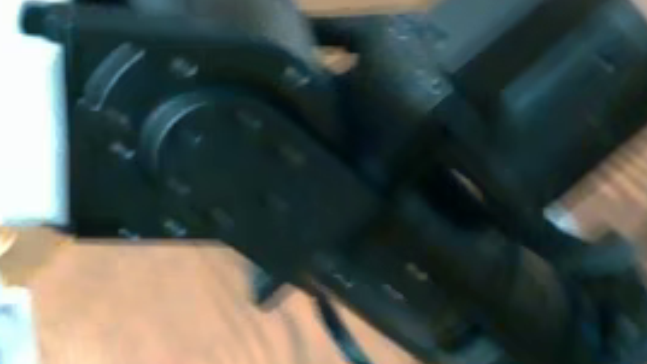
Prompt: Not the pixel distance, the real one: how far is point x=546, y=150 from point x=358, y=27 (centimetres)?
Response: ~6.8 cm.

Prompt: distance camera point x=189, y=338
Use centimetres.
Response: ~65.9 cm.

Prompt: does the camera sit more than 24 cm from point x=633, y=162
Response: Yep.

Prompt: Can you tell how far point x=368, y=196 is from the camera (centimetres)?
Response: ~20.1 cm.

